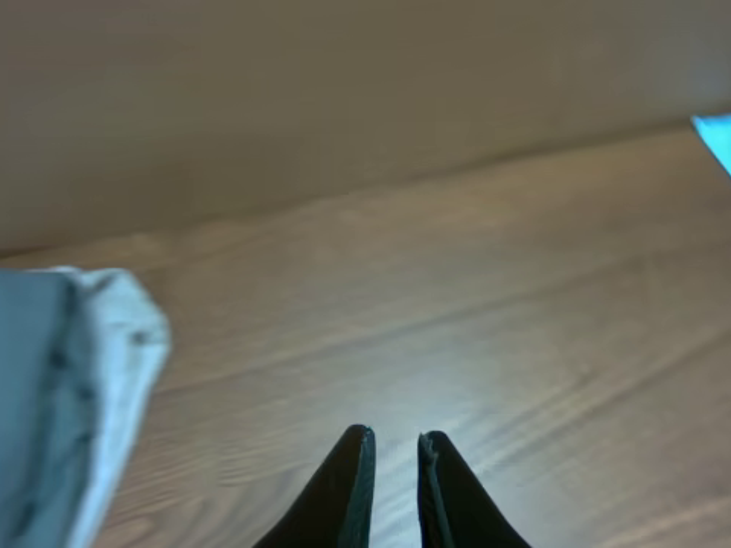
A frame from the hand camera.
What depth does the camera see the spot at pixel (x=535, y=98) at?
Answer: 0.484 meters
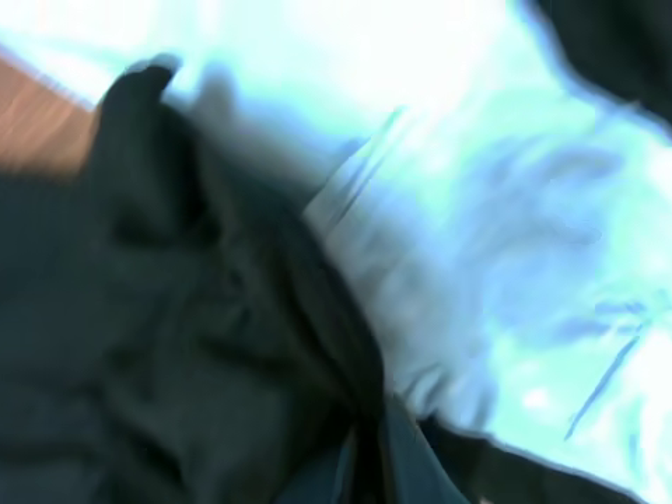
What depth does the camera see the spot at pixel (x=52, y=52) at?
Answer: 0.265 meters
